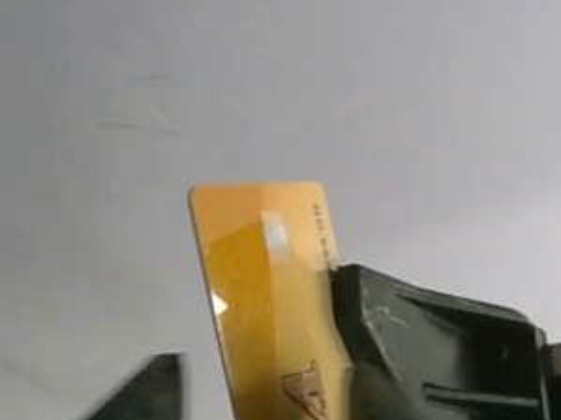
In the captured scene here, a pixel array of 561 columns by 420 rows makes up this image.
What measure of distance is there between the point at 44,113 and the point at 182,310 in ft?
0.688

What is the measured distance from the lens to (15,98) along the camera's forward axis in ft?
2.185

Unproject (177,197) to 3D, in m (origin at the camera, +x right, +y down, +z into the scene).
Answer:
(-0.089, -0.009, 0.706)

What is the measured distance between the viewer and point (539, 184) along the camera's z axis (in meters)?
0.742

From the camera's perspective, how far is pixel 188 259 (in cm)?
72.2

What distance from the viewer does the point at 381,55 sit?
0.696m

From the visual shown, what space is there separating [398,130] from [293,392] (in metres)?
0.586

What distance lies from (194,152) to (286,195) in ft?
1.788

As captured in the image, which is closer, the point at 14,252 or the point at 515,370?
the point at 515,370

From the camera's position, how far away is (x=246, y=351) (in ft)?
0.457

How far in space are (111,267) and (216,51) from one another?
0.208 m

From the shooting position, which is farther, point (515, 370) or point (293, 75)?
point (293, 75)

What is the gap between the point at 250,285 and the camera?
0.144 metres

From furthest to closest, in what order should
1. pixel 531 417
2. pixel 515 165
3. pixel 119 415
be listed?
pixel 515 165, pixel 531 417, pixel 119 415

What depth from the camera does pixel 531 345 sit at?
219mm

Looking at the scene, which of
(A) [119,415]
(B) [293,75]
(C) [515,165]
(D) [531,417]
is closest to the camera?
(A) [119,415]

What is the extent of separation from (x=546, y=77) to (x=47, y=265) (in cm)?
46.5

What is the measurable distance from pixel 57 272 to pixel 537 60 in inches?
17.96

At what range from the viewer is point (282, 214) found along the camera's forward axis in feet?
0.517

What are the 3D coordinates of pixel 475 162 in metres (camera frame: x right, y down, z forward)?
(0.173, -0.041, 0.731)

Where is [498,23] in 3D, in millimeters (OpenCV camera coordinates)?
(183, -156, 700)

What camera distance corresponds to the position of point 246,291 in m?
0.143

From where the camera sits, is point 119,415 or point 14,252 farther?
point 14,252
